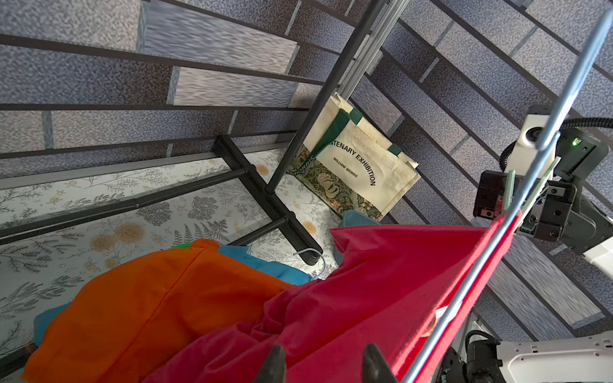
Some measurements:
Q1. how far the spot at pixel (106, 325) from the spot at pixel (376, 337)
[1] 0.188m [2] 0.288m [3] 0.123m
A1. [2] 0.288m

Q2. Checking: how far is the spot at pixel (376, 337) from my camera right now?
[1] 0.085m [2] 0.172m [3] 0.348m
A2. [2] 0.172m

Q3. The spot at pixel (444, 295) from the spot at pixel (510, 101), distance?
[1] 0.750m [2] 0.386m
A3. [1] 0.750m

